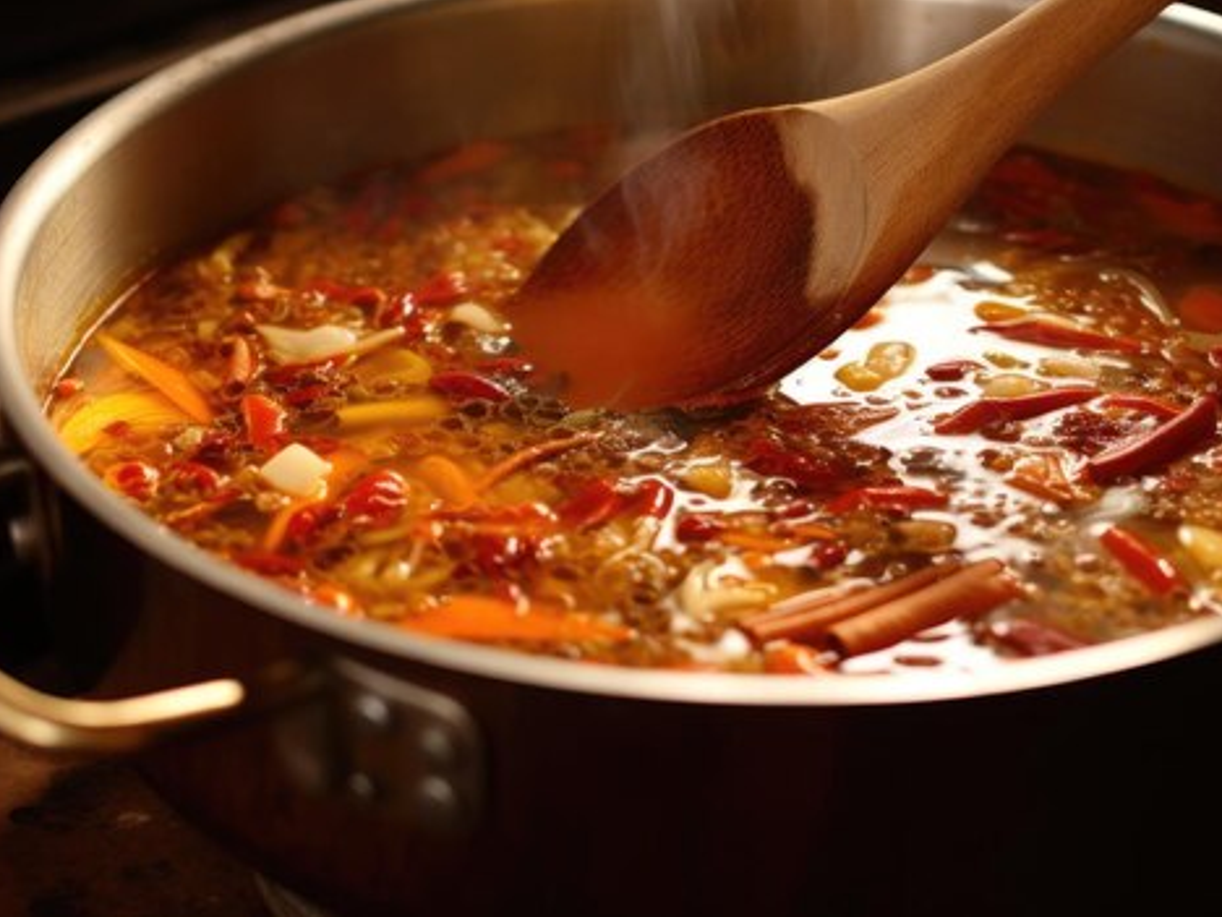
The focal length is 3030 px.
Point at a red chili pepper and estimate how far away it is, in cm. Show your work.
Position in the image: (1011, 408)
Endpoints: (930, 427), (1097, 390)
Size in the image = sqrt((1097 - 930)**2 + (427 - 390)**2) = 171 px
Real size ~ 3.4 cm
Distance = focal length * real size / size in the image = 3030 * 3.4 / 171 = 60.2 cm
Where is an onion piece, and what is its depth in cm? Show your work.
Position in the image: (322, 343)
Endpoints: (267, 343), (403, 333)
Size in the image = sqrt((403 - 267)**2 + (343 - 333)**2) = 136 px
Real size ~ 2.9 cm
Distance = focal length * real size / size in the image = 3030 * 2.9 / 136 = 64.6 cm
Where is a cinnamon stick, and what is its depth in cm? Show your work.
Position in the image: (831, 610)
Endpoints: (745, 633), (951, 570)
Size in the image = sqrt((951 - 745)**2 + (633 - 570)**2) = 215 px
Real size ~ 3.8 cm
Distance = focal length * real size / size in the image = 3030 * 3.8 / 215 = 53.6 cm
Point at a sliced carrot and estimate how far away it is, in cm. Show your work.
Position in the image: (510, 623)
Endpoints: (398, 623), (633, 630)
Size in the image = sqrt((633 - 398)**2 + (630 - 623)**2) = 235 px
Real size ~ 4.2 cm
Distance = focal length * real size / size in the image = 3030 * 4.2 / 235 = 54.2 cm
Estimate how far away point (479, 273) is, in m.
0.676
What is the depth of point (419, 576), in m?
0.555
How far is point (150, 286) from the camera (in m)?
0.662
